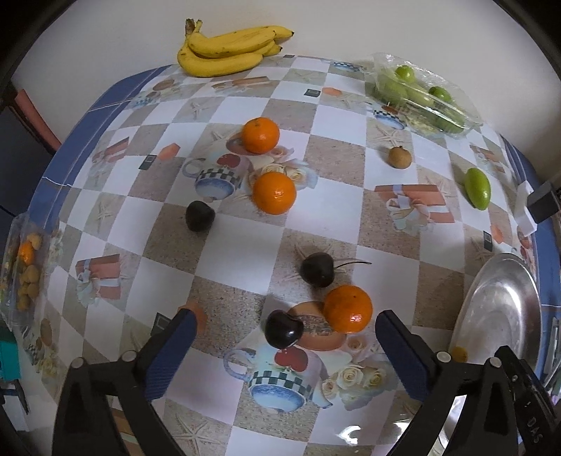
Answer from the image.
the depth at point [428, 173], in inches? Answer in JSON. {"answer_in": 8}
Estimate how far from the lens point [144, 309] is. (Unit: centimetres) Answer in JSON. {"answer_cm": 17}
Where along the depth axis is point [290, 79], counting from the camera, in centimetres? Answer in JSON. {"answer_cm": 27}
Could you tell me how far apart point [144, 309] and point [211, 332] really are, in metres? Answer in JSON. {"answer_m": 0.07}
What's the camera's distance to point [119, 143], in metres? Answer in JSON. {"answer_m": 0.24}
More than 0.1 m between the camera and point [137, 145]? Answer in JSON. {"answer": true}
